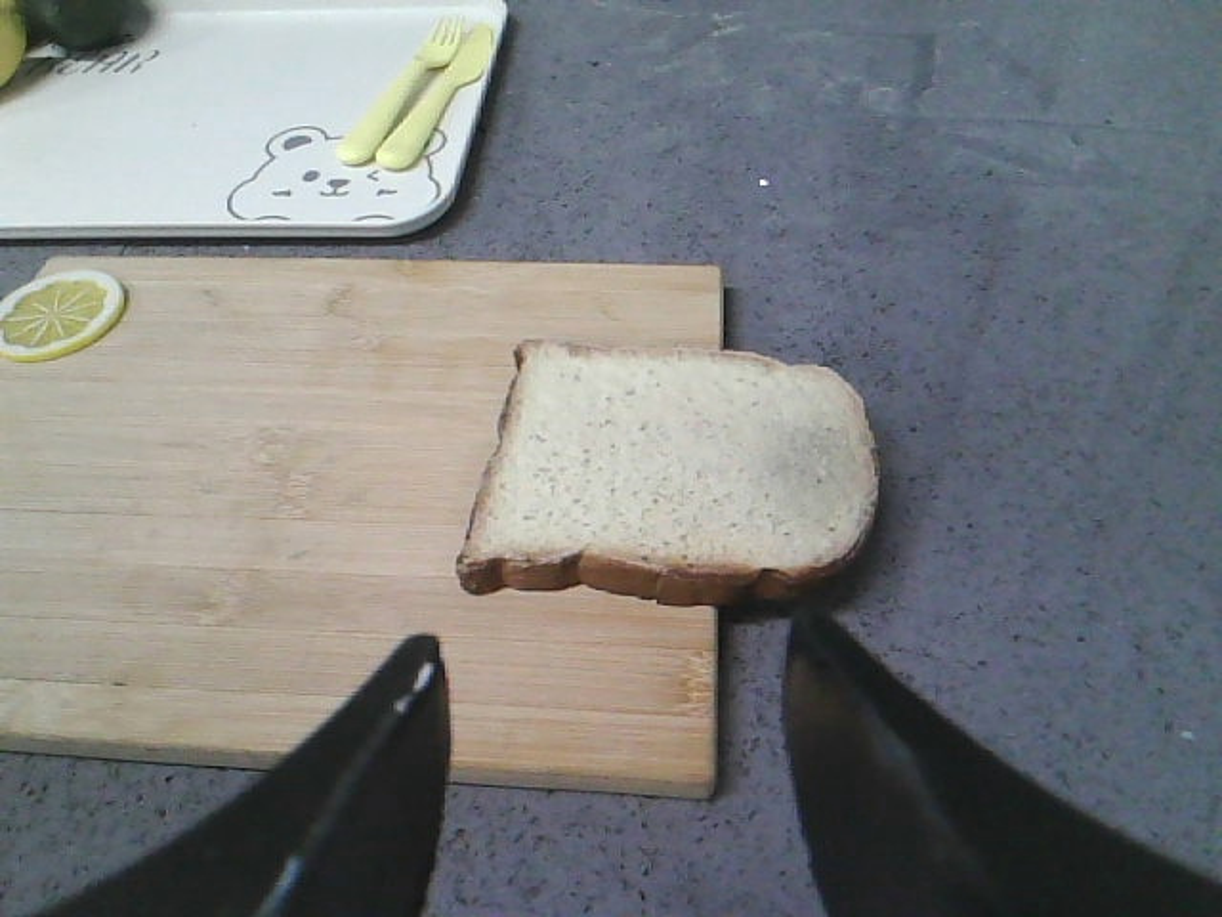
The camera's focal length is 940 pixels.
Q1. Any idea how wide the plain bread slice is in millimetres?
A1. Approx. 137 mm

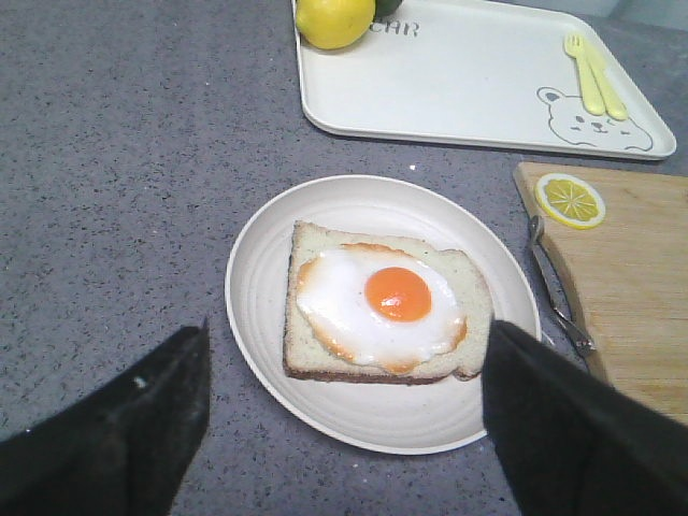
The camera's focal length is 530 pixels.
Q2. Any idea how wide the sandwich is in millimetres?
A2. Approx. 131 mm

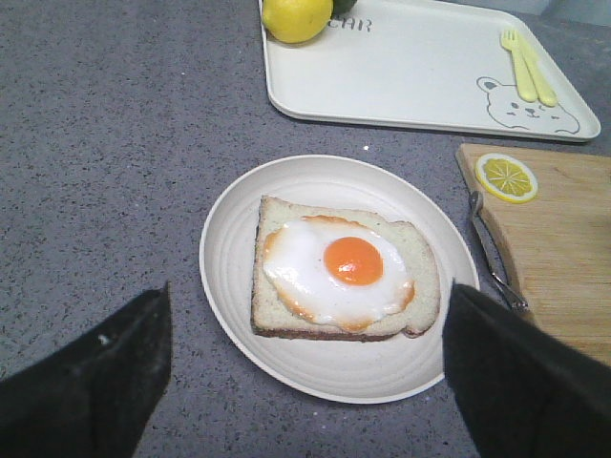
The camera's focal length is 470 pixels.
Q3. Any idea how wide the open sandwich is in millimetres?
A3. Approx. 132 mm

